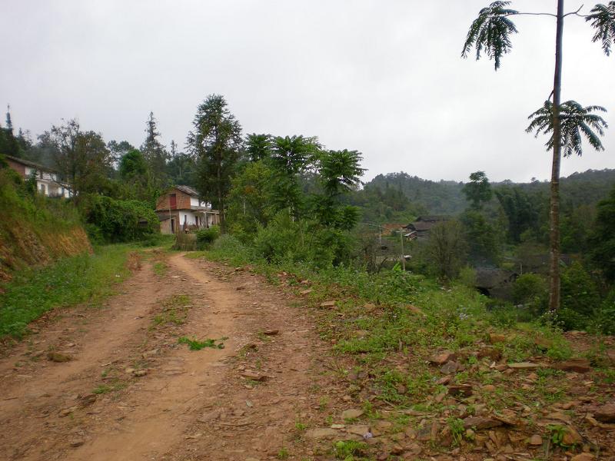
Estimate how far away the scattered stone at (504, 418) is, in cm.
356.6
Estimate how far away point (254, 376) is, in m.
5.312
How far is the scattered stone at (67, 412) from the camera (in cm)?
451.2
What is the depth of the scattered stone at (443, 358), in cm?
529.7
